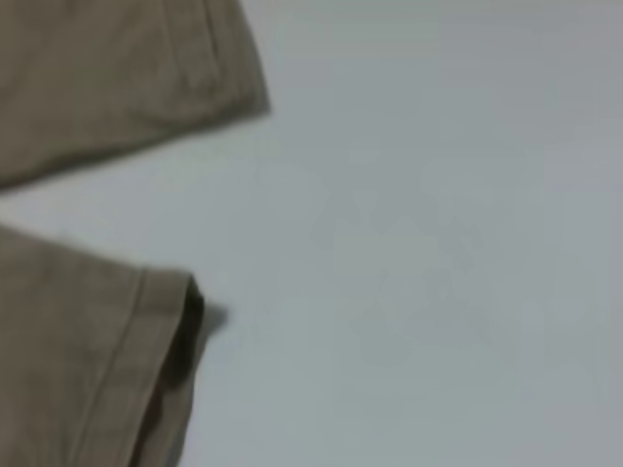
Of pixel (x=464, y=402) and pixel (x=38, y=135), nearest the camera position is pixel (x=464, y=402).
Between pixel (x=295, y=357) and pixel (x=400, y=329), the distance is 4.9 cm.
The scene depth at pixel (x=295, y=357) is 43.3 cm.
The distance between the camera and pixel (x=316, y=58) comes out to 55.4 cm.
Between pixel (x=495, y=2) and pixel (x=451, y=385), the one closer to the camera is pixel (x=451, y=385).
Pixel (x=400, y=329) is at a depth of 44.2 cm.
